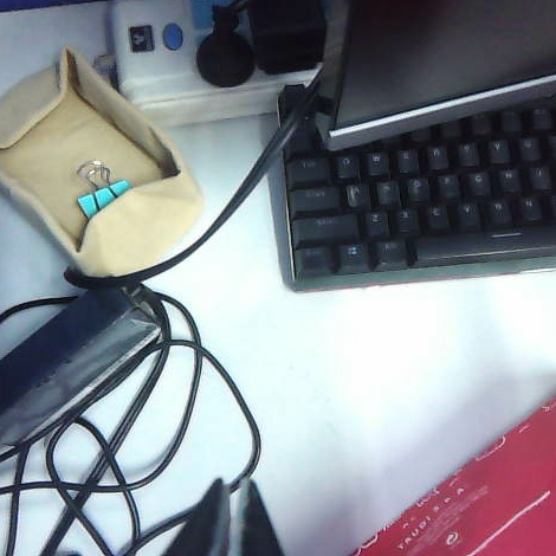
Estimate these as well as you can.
Cropping away the half of the image with the power strip, which half would be kept, right or left?
=> Right
With pixel columns counted from the left edge, is the centre column minus the teal binder clip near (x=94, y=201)'s column positive or negative?
=> Positive
